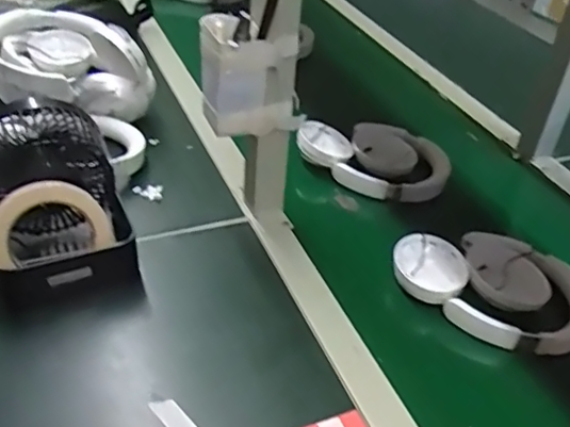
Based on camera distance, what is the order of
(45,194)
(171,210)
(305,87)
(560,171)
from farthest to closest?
(305,87)
(560,171)
(171,210)
(45,194)

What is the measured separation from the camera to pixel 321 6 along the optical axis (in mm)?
1087

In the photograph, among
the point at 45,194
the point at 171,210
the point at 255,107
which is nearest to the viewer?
the point at 45,194

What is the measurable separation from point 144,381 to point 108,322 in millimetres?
75

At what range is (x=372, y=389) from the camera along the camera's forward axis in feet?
1.791

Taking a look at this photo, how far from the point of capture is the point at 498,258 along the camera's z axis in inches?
27.47

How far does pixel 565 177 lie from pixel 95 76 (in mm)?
660

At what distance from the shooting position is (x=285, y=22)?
0.596 meters

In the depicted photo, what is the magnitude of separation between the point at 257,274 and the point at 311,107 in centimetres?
60.3

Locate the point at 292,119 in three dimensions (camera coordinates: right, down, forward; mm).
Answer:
(8, -100, 663)

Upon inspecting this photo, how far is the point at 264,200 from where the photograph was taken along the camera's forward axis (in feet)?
2.381

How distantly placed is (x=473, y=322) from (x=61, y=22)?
0.664m

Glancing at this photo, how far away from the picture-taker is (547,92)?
2.739 feet

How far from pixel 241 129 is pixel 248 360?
240 mm

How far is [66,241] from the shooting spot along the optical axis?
2.181 ft

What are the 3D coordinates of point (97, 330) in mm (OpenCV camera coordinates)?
(-180, 113, 592)

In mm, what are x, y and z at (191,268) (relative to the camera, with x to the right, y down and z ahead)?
(-98, 58, 645)

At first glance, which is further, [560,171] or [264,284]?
[560,171]

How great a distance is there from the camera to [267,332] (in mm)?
596

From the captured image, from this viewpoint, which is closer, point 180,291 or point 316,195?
point 180,291

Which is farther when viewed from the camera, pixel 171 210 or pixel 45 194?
pixel 171 210

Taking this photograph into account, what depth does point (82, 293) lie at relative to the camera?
1.967 feet

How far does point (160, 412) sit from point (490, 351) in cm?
34.4
